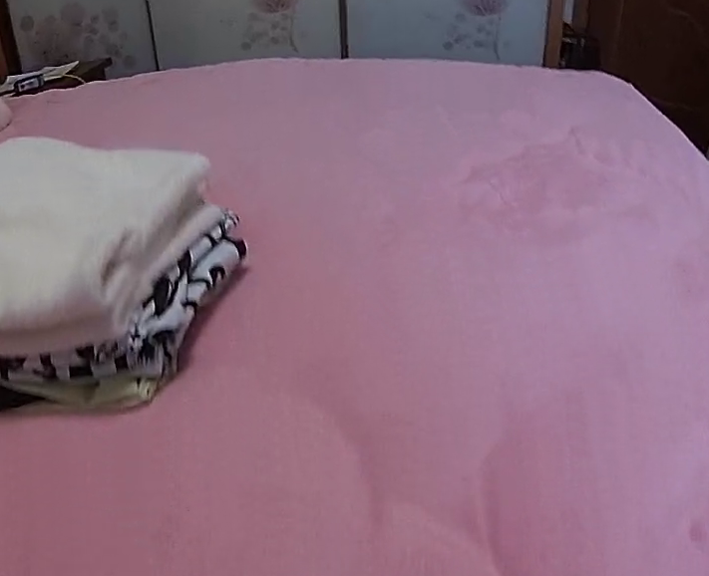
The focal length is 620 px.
distance camera to the point at (83, 514):
38.0 cm
distance between the point at (684, 546) and the point at (161, 110):
120.7 cm
depth at the point at (219, 276):
58.8 cm
the point at (205, 105) range from camera:
119.7 cm
distance the point at (205, 105) to the point at (433, 400):
94.1 cm
nearer item, the point at (684, 546) vs the point at (433, 400):
the point at (684, 546)
farther from camera (the point at (161, 110) vs the point at (142, 10)):
the point at (142, 10)
the point at (219, 276) → the point at (142, 10) length:
191.5 cm
